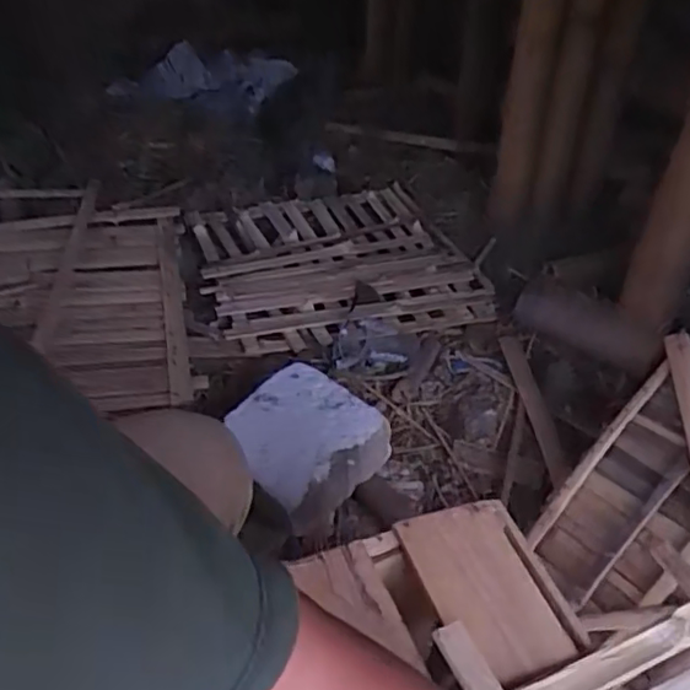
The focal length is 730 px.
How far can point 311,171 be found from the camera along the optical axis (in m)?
1.563

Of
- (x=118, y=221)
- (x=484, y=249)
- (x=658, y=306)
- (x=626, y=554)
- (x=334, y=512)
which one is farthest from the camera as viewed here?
(x=484, y=249)

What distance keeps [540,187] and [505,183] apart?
163 millimetres

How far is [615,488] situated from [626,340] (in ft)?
1.477

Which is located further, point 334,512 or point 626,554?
point 334,512

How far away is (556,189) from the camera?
1.714m

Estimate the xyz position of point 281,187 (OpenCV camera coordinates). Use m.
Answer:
(-0.126, -0.315, 1.447)

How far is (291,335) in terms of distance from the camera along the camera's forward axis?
3.831 feet

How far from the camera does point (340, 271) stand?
1.296 meters

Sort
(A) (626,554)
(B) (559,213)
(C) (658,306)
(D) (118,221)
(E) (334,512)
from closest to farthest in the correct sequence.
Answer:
(A) (626,554)
(E) (334,512)
(D) (118,221)
(C) (658,306)
(B) (559,213)

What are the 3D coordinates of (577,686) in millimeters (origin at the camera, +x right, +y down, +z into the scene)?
(164, 241, 512)

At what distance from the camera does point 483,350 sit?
1.258 m

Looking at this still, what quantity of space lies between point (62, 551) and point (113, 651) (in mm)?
42

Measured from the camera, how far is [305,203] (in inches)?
56.28

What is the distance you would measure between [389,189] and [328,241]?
1.080 feet

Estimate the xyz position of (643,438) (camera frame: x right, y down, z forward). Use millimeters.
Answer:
(376, 118, 912)

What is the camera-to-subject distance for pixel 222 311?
1197 millimetres

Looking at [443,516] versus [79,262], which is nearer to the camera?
[443,516]

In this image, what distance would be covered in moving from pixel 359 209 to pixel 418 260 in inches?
8.61

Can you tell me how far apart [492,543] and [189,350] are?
66.1cm

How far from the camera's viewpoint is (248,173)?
1418 mm

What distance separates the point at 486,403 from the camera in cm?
115.4

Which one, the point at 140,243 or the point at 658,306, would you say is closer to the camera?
the point at 140,243
